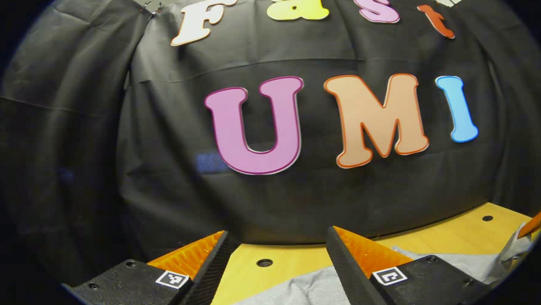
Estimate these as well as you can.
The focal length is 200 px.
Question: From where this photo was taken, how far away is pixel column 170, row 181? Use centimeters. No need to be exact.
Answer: 63 cm

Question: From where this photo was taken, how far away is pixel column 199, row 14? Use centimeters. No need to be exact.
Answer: 62 cm

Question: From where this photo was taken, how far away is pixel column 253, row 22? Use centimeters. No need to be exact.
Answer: 59 cm

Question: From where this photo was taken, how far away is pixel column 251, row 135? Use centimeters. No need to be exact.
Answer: 60 cm

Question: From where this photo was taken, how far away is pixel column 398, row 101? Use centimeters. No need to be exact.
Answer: 51 cm

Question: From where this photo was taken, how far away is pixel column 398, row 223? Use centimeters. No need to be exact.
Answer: 51 cm

